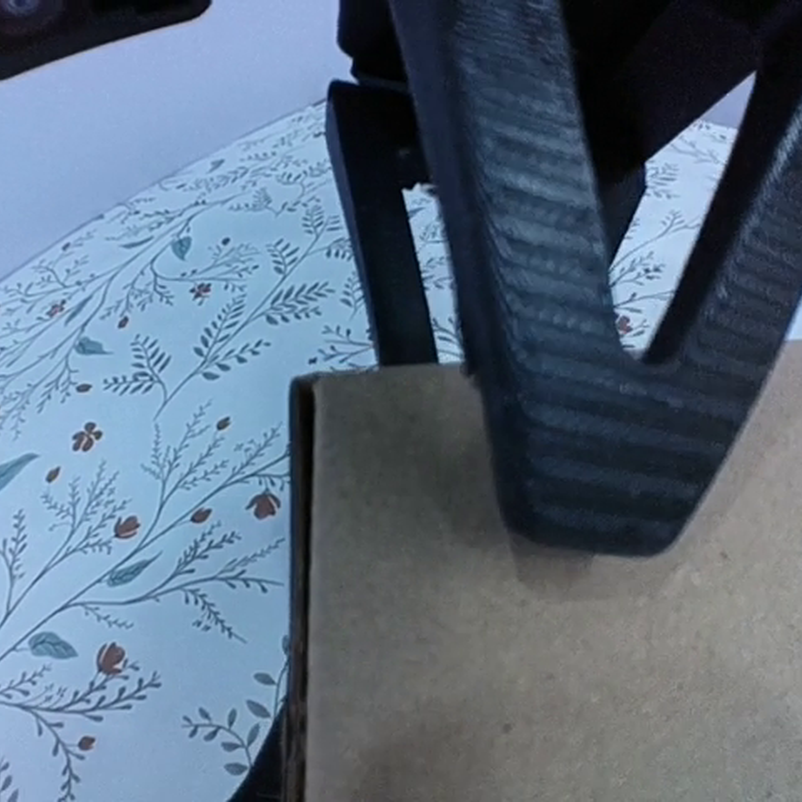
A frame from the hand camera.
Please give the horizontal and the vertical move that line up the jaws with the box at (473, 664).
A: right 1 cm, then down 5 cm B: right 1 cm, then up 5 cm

B

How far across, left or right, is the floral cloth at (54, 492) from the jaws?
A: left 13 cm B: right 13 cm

A

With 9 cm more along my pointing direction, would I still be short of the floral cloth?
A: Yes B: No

A

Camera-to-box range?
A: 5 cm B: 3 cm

A

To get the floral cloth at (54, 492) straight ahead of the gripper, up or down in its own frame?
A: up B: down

B

